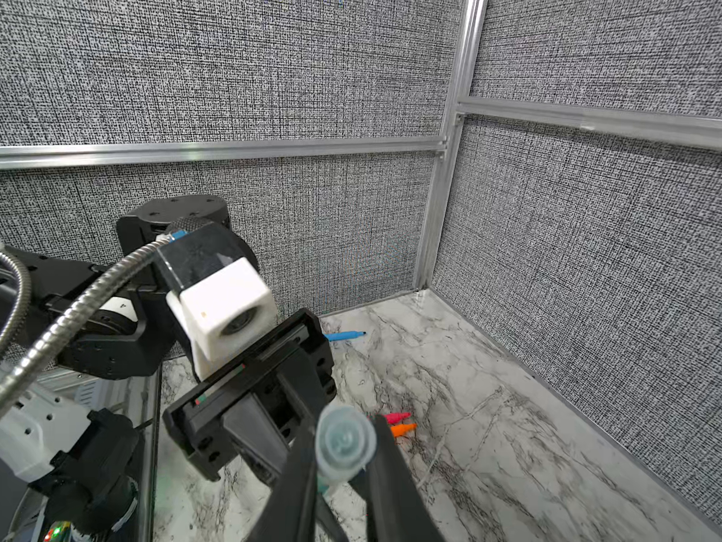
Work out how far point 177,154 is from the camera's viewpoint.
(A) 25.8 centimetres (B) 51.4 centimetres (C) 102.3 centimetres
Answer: B
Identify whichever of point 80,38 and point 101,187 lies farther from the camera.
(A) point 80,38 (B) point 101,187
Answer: B
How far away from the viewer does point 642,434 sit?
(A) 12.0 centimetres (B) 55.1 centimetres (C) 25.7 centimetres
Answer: B
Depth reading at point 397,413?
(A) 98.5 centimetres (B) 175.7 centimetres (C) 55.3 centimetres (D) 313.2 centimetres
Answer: C
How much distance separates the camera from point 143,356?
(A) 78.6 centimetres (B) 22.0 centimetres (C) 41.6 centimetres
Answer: B
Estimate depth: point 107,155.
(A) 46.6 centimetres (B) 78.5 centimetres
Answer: A
